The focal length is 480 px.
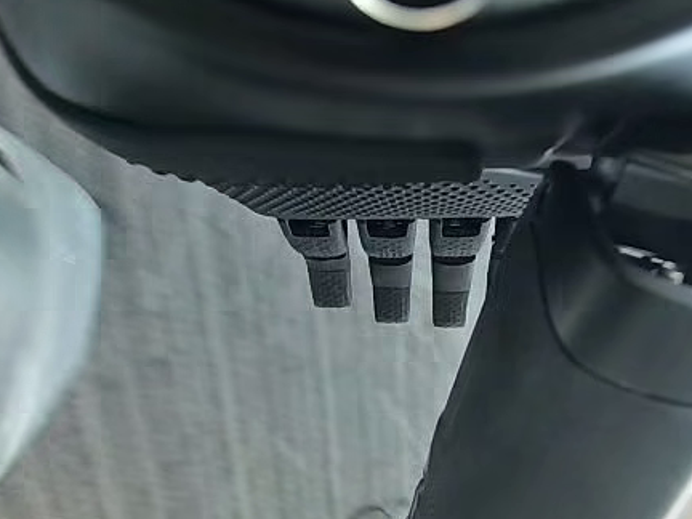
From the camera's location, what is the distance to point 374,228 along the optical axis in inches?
6.49

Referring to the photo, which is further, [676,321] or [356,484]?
[356,484]

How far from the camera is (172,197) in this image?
2.183ft

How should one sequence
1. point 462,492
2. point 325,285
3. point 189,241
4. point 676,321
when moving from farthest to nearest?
point 189,241, point 325,285, point 462,492, point 676,321

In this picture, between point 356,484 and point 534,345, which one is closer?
point 534,345

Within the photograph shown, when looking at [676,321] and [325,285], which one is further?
[325,285]

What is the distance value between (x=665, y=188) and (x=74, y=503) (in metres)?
0.784

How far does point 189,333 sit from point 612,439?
0.698m

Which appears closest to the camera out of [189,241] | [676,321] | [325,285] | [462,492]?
[676,321]

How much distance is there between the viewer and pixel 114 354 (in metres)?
0.658

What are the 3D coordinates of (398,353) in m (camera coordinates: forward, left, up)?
(0.919, -0.099, -0.181)

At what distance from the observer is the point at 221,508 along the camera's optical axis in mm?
768

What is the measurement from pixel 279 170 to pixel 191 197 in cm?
64.2

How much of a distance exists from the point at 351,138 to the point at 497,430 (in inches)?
1.64

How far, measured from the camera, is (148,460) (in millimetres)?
698

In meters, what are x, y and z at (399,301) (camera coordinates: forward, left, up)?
(0.206, -0.023, -0.018)

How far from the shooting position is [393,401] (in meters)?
0.933

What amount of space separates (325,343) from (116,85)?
785mm

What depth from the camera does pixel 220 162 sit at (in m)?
0.066

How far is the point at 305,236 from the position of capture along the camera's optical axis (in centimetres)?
14.7

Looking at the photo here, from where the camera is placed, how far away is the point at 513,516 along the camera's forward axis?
62 millimetres

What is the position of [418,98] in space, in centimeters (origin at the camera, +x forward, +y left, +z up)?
(5.1, -0.8, 1.6)
